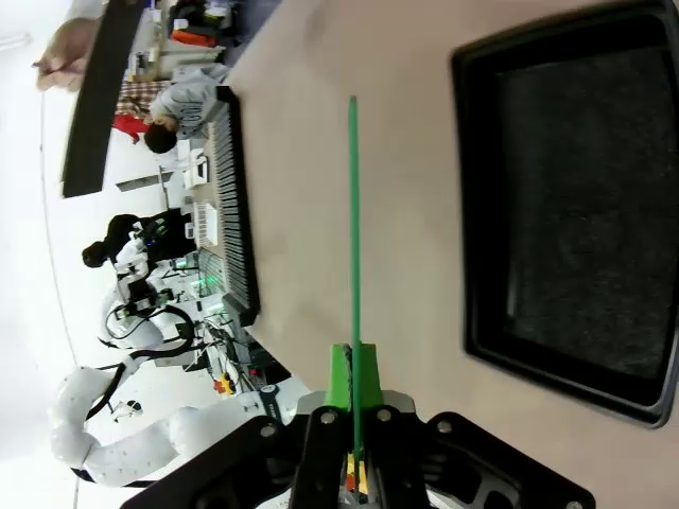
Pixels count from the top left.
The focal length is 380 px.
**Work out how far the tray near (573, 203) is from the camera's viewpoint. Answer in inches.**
6.7

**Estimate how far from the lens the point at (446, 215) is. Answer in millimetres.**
268

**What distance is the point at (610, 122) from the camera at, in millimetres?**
142

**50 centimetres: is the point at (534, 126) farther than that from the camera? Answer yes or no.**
no

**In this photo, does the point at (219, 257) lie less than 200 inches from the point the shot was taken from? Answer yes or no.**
yes

